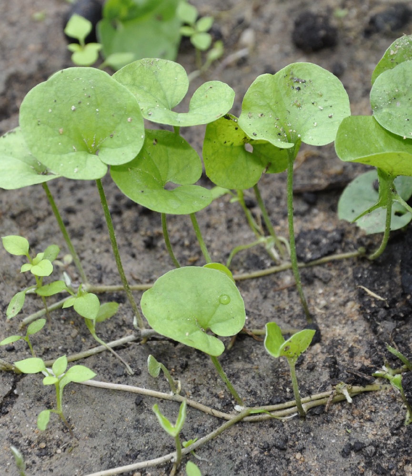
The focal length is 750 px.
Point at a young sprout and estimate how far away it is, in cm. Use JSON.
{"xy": [288, 352], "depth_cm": 10.6}
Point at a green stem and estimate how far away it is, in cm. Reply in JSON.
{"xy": [293, 234], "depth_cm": 12.2}
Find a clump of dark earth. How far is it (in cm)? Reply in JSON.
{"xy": [313, 32], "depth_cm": 17.7}
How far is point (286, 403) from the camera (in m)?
0.117
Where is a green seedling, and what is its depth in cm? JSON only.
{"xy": [295, 122], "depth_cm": 11.8}
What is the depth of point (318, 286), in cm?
13.8
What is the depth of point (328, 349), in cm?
12.6
